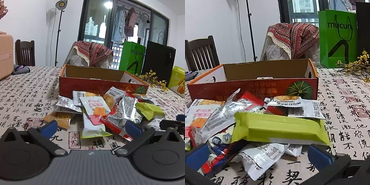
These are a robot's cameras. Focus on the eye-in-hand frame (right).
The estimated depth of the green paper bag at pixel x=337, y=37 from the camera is 61 centimetres.
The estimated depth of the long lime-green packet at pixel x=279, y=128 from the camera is 20 centimetres.
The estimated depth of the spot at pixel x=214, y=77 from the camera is 49 centimetres.
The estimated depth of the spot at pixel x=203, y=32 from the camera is 117 centimetres.
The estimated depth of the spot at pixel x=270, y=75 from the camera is 55 centimetres.
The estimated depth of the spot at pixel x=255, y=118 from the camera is 20 centimetres.
